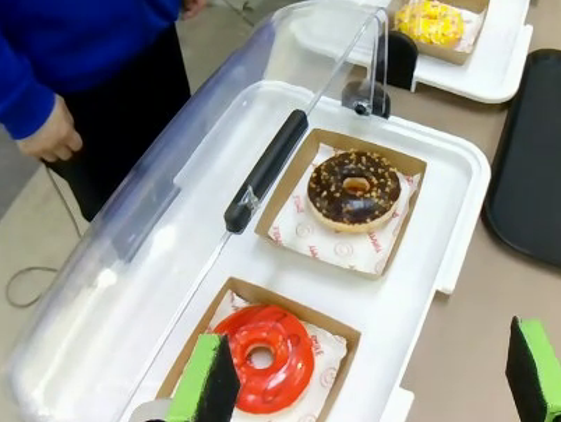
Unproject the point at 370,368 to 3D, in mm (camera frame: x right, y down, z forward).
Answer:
(76, 138, 424)

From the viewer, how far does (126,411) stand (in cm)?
42.3

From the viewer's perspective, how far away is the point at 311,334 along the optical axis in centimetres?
43.9

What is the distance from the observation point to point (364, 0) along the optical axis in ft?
1.673

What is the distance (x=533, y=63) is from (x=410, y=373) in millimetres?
461

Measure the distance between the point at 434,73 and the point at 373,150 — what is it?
0.156 metres

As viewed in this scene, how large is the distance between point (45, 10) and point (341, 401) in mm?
595

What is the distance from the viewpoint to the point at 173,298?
0.482 metres

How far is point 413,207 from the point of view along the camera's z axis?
1.643ft

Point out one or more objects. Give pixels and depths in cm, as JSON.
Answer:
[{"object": "white tray", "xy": [450, 193], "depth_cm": 51.0}]

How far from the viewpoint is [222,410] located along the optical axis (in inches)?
4.93

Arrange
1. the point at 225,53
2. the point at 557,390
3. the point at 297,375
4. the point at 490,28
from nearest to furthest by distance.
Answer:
1. the point at 557,390
2. the point at 297,375
3. the point at 490,28
4. the point at 225,53

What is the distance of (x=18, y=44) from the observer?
62.7cm

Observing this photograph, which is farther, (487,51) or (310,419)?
(487,51)

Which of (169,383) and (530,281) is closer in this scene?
(169,383)

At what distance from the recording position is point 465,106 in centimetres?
58.4

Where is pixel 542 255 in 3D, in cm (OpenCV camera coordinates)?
(26.2, 4.7, 46.2)

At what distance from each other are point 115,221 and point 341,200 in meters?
0.225
